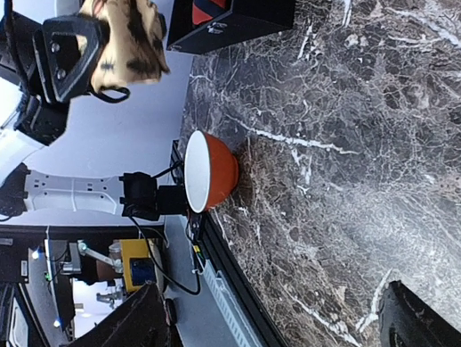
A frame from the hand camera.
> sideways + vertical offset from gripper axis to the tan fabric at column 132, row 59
left 8.0 cm, up 6.5 cm
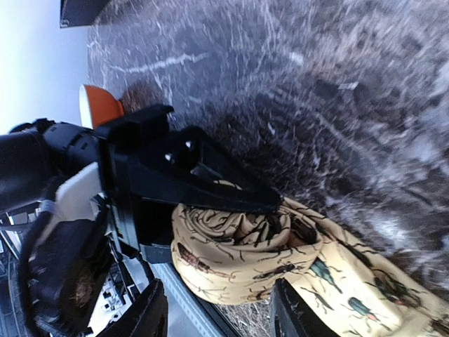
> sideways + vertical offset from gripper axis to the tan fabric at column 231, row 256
right 0.6 cm, up 0.8 cm
